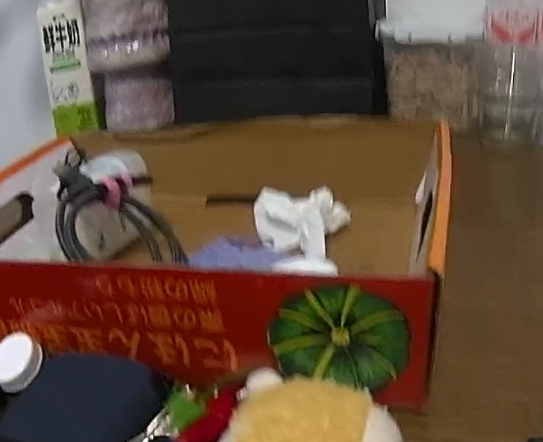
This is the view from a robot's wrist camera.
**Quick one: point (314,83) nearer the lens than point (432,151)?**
no

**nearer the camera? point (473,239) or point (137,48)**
point (473,239)

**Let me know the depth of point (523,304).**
29.7 centimeters

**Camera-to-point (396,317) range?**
20.9 centimeters

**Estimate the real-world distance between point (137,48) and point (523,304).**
57.8 centimeters

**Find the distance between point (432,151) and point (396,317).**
22.2 centimeters

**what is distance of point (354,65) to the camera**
60.9 centimeters

